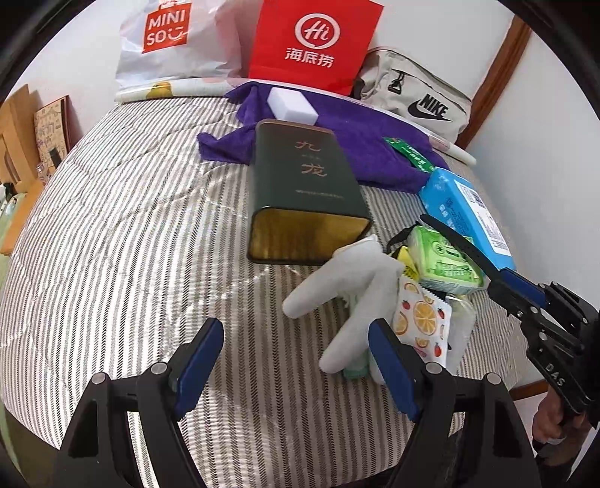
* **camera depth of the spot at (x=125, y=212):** 7 in.
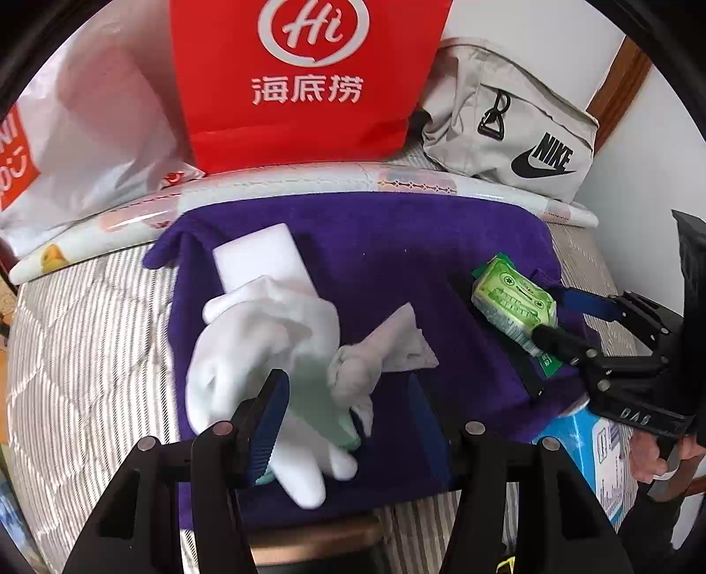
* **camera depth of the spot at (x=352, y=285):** 8 in.
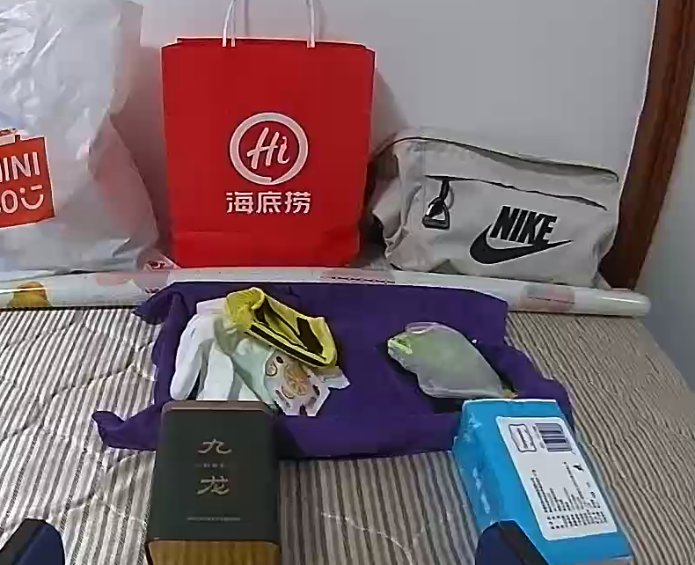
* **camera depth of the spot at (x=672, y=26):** 26 in.
